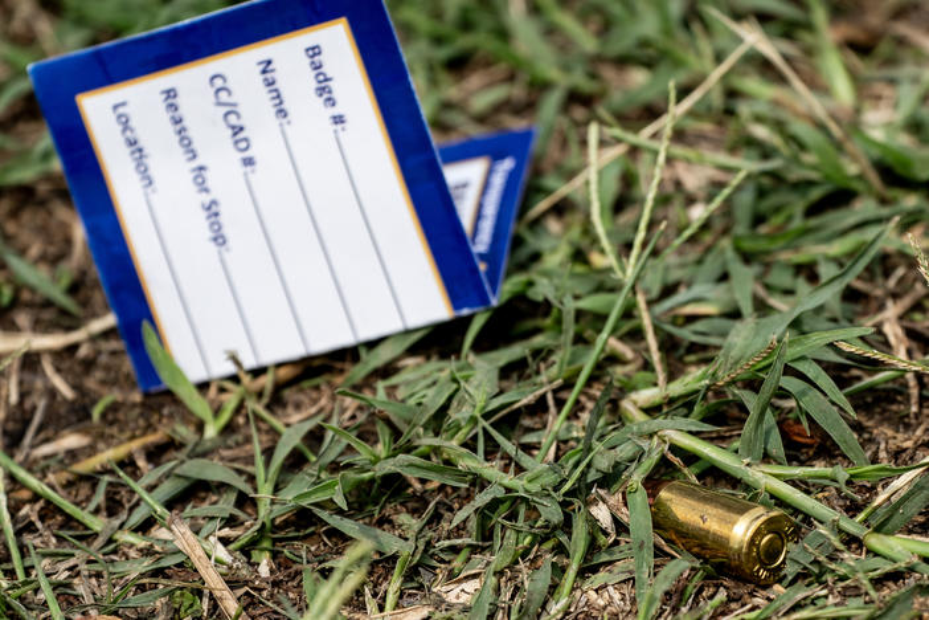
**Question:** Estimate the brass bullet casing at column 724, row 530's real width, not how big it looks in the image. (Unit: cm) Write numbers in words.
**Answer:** one centimetre

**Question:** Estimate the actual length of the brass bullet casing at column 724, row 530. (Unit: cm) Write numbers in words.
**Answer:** two centimetres

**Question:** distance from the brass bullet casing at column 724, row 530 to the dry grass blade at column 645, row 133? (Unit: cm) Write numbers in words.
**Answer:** nine centimetres

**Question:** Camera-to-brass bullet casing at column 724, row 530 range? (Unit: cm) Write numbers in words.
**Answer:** eighteen centimetres

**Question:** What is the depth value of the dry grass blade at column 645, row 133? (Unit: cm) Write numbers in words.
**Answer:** twenty-four centimetres

